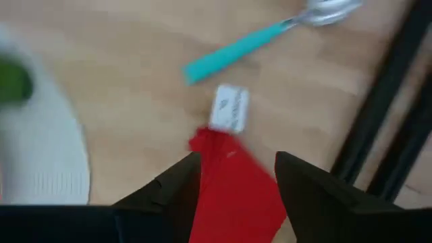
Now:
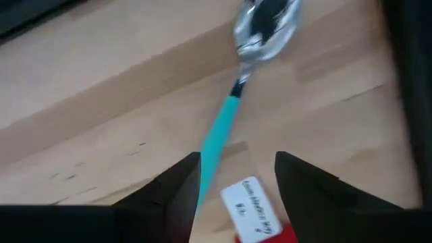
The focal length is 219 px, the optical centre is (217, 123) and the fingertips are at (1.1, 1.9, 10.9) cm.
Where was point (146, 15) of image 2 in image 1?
out of view
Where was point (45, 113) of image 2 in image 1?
out of view
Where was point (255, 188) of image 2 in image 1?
[243, 96]
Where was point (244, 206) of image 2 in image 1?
[227, 103]
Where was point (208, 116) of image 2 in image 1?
[254, 27]
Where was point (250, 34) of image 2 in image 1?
out of view
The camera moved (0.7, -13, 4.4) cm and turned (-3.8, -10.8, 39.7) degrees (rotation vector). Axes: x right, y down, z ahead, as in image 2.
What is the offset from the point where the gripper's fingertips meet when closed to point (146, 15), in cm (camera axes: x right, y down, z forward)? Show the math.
Match in image 1: out of view, so can't triangulate
Estimated depth ~ 16.1 cm
Right of the camera = (x - centre x) * depth / focal length = (146 - 217) * 16.1 / 219 = -5.2 cm
Down from the camera = (y - centre y) * depth / focal length = (15 - 123) * 16.1 / 219 = -7.9 cm
From the fingertips = (right, down, depth) - fingertips = (-5.2, -7.9, 16.1) - (1.1, 1.9, 10.9) = (-6.3, -9.8, 5.2) cm
Is that point where the fingertips would close? no
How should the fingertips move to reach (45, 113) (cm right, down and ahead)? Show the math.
Match in image 1: out of view, so can't triangulate
Estimated depth ~ 18.0 cm
Right of the camera ~ -14.3 cm
Down from the camera ~ -0.8 cm
From the fingertips = (right, down, depth) - fingertips = (-14.3, -0.8, 18.0) - (1.1, 1.9, 10.9) = (-15.4, -2.7, 7.1) cm
Is that point where the fingertips would close? no
